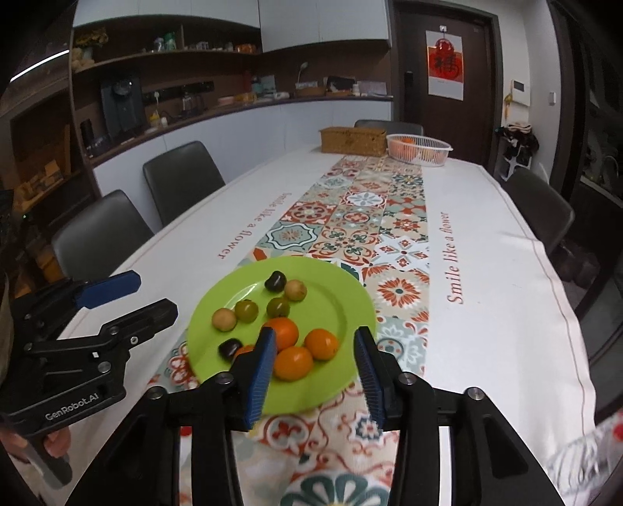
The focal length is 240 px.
Q1. what's the real distance the spot at (164, 382) to the wicker box at (352, 140)
Use a full sentence.
A1. The spot at (164, 382) and the wicker box at (352, 140) are 94.1 centimetres apart.

Q2. I need to know: is the green plate at (343, 288) nearer the camera than the white basket at (419, 149) is? Yes or no?
A2. yes

Q3. Please tell me whether the wicker box at (352, 140) or the spot at (256, 133) is farther from the camera. Use a full sentence.
A3. Given the wicker box at (352, 140) and the spot at (256, 133), the farther one from the lens is the spot at (256, 133).

Q4. Say the depth of the spot at (312, 403). Use a full sentence.
A4. From where the picture was taken, the spot at (312, 403) is about 18.7 centimetres away.

Q5. What's the distance from my viewpoint to the spot at (164, 382)? Use a full sentence.
A5. The estimated depth of the spot at (164, 382) from the camera is 22.0 centimetres.

